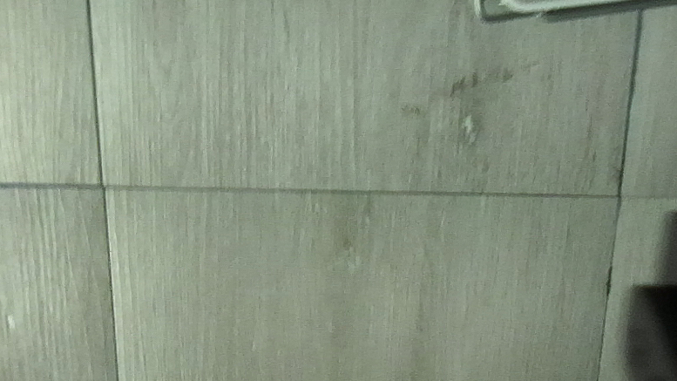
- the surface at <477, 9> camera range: 52.6 centimeters
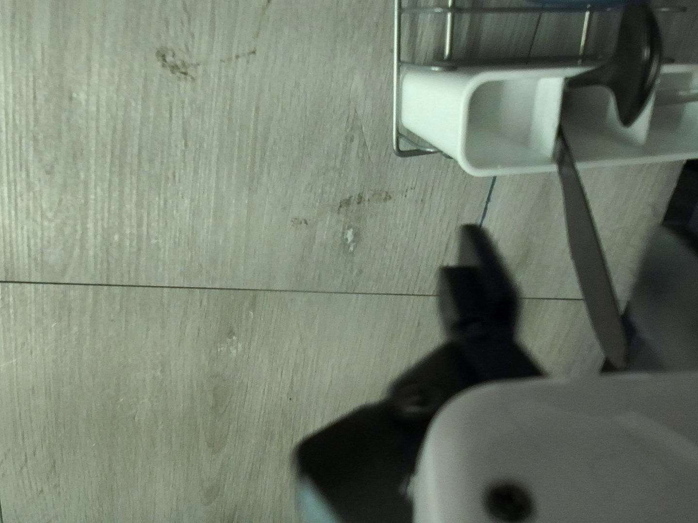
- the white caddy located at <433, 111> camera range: 24.7 centimeters
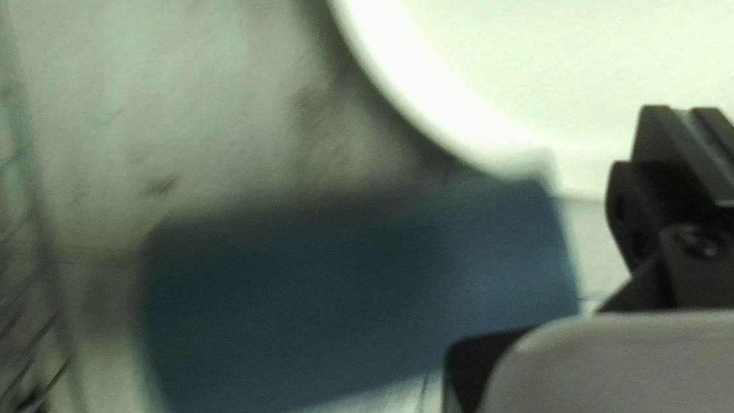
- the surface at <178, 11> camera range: 29.2 centimeters
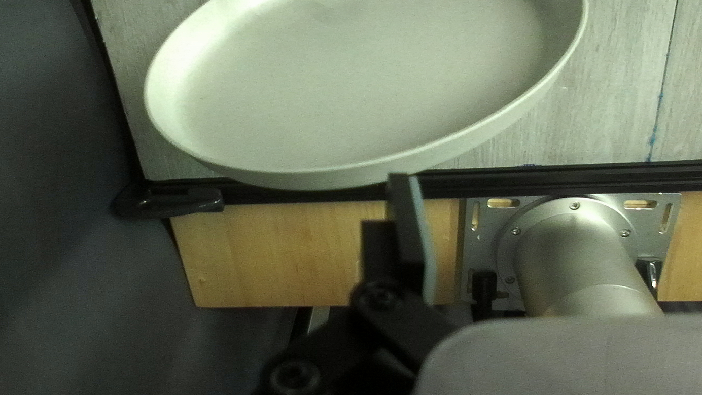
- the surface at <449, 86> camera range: 29.9 centimeters
